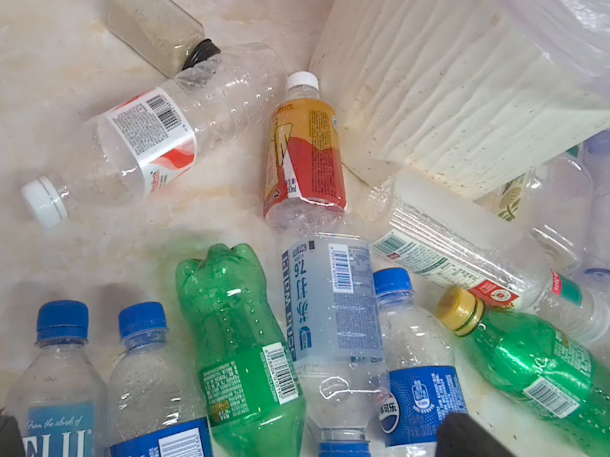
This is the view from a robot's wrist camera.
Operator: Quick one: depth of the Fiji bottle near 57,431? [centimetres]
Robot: Somewhere near 21.3 centimetres.
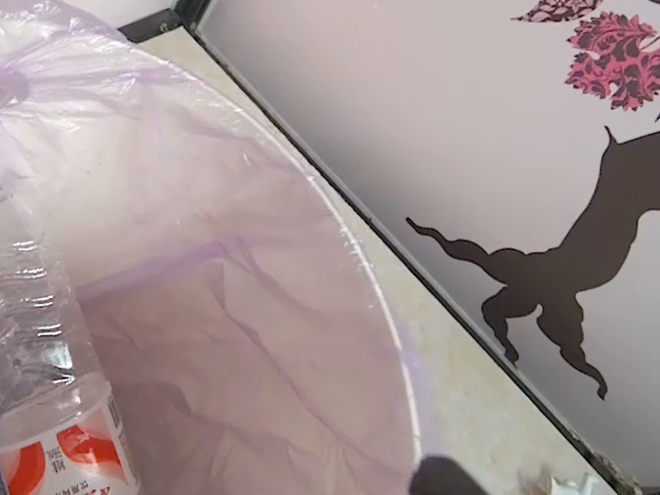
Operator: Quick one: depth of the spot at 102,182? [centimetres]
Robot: Somewhere near 34.5 centimetres.
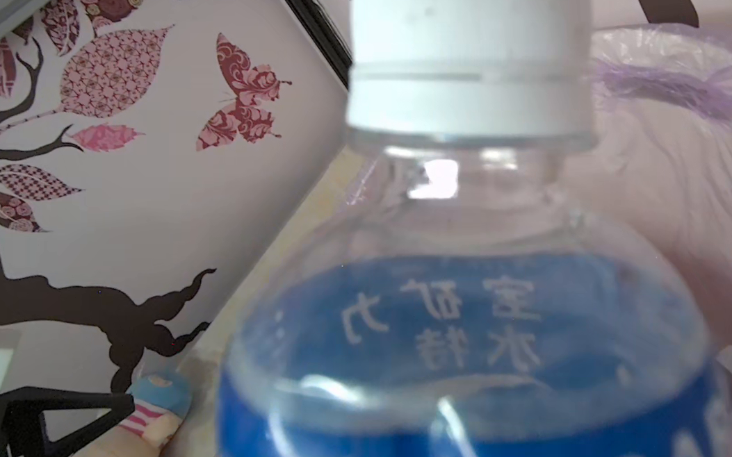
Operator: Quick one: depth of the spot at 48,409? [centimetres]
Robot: Somewhere near 45.6 centimetres.
